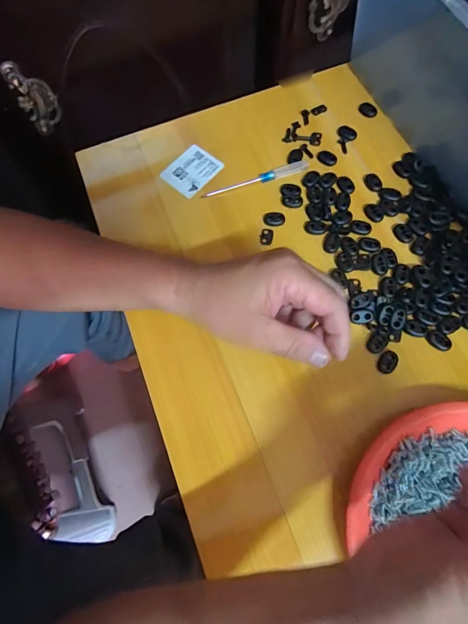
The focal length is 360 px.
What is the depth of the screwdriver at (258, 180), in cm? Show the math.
Edges: (202, 195), (309, 165)
Physical span parallel to the image plane ≈ 12.1 cm
Apparent span = √((309 − 202)² + (195 − 165)²) = 111 px
Distance from the camera = focal length × physical span ÷ apparent span = 360 × 12.1 ÷ 111 = 39.2 cm
